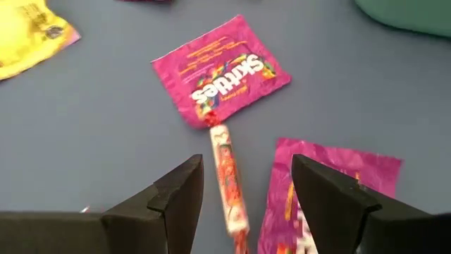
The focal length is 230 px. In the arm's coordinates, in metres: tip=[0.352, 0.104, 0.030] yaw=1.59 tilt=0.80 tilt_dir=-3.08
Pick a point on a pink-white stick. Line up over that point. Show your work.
Pink-white stick: pixel (228, 187)
Spot straight below the gripper: (246, 185)
Gap right in the image ≈ -0.011 m
Gap up in the image ≈ -0.003 m
Image right, in the arm's axes = (cos(yaw), sin(yaw)) = (cos(1.59), sin(1.59)) = (-0.019, 1.000)
Image up, in the arm's axes = (-sin(yaw), cos(yaw)) = (-1.000, -0.019)
Move = gap right × image right + gap up × image up = -0.011 × (-0.019, 1.000) + (-0.003) × (-1.000, -0.019) = (0.003, -0.011) m
Target = tip + move = (0.352, 0.104) + (0.003, -0.011) = (0.355, 0.093) m
Length of the move = √(0.003² + (-0.011)²) = 0.011 m
Lined up to begin with (within 0.02 m)? 0.011 < 0.02, so yes
